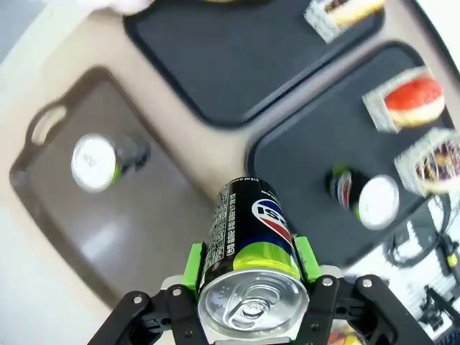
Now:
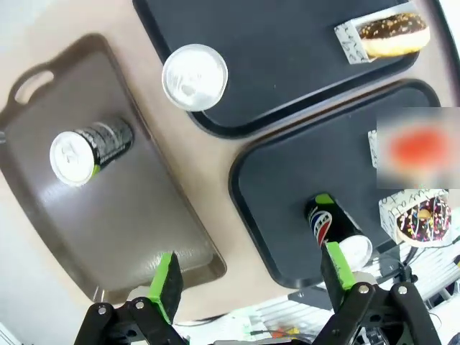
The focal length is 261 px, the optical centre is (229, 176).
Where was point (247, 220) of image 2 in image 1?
hidden
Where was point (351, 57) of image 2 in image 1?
[326, 36]
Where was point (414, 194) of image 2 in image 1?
[424, 144]
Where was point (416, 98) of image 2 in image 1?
[398, 57]
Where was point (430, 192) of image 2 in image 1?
[439, 138]
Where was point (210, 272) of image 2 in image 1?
hidden
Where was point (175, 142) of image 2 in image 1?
[188, 148]
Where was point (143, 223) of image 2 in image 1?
[172, 235]
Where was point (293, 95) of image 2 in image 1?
[285, 80]
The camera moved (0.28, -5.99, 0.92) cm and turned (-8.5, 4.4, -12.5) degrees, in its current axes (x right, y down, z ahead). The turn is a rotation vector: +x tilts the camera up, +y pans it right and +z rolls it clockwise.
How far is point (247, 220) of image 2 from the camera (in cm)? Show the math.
Same point in image 1: hidden, so can't triangulate
Estimated depth ≈ 35.6 cm
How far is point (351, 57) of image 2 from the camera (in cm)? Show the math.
Same point in image 1: (326, 36)
Lens distortion: too large to triangulate
Estimated depth ≈ 27.2 cm
